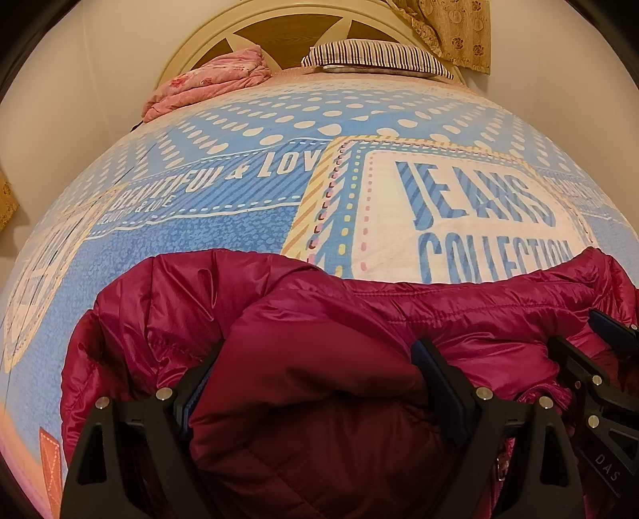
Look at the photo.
Relative to the camera, the spot at x=530, y=220 sits at a depth of 16.1 centimetres.
From the viewpoint of this photo, the spot at x=237, y=191 is 20.1 centimetres away.
From where the picture was taken, the spot at x=378, y=242 is about 15.1 centimetres away.
The spot at x=273, y=464 appears at a camera distance of 6.4 centimetres.
The spot at x=252, y=243 lies at roughly 15.7 centimetres from the camera.
Taking depth into account, the spot at x=378, y=242 and the spot at x=273, y=464 are 13.2 centimetres apart.
From the viewpoint of this photo, the spot at x=451, y=89 is 59.3 centimetres away.
From the spot at x=451, y=89 to the spot at x=237, y=191 it is 88.0 centimetres.
